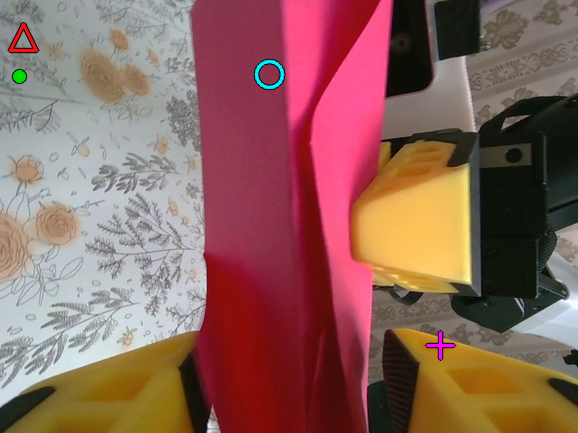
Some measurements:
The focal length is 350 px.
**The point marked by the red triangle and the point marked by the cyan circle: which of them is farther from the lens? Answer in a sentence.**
For the point marked by the red triangle versus the point marked by the cyan circle, the deeper object is the point marked by the red triangle.

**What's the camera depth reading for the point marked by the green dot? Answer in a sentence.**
In this image, the depth of the point marked by the green dot is roughly 9.3 inches.

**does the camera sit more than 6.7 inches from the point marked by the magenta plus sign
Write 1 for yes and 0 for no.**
0

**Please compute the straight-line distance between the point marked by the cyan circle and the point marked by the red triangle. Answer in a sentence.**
Taking depth into account, the point marked by the cyan circle and the point marked by the red triangle are 10.7 inches apart.

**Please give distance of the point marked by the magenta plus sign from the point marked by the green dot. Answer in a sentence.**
The Euclidean distance from the point marked by the magenta plus sign to the point marked by the green dot measures 11.7 inches.

